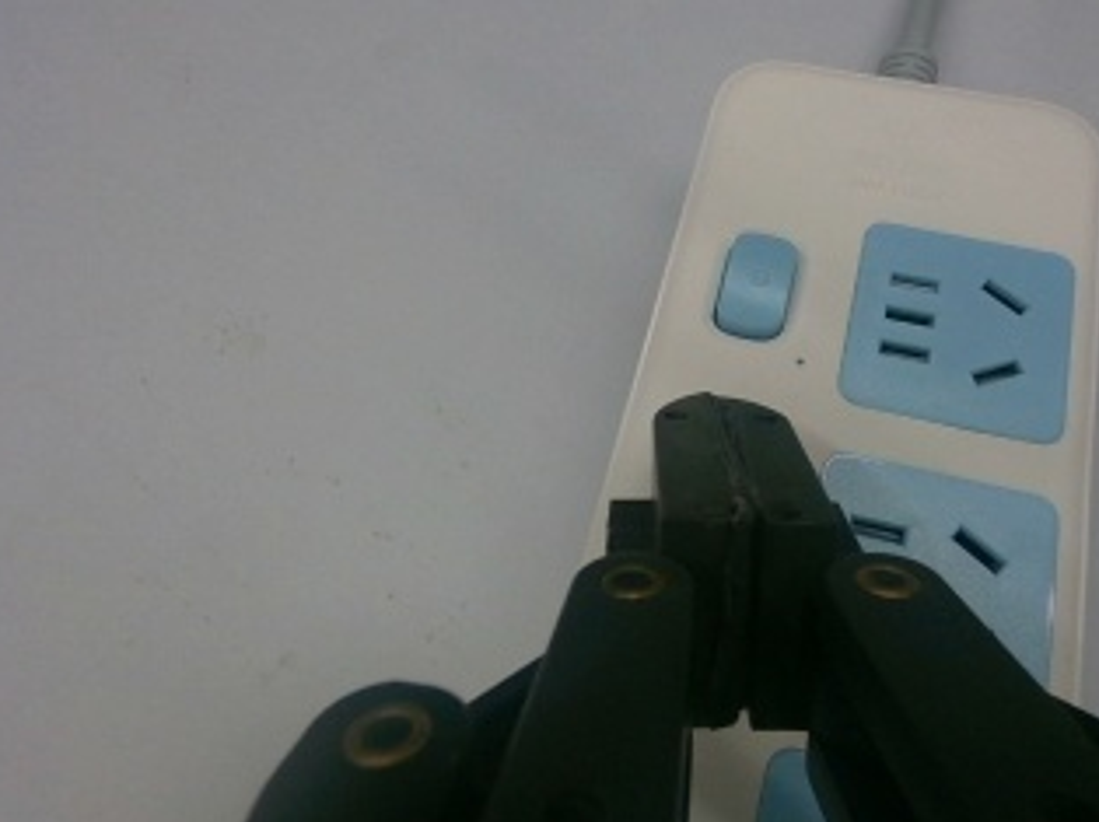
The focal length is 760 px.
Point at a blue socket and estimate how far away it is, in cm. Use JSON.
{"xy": [957, 330], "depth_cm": 11.9}
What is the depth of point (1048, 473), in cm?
11.0
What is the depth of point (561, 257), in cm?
16.3
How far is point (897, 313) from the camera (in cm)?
12.1
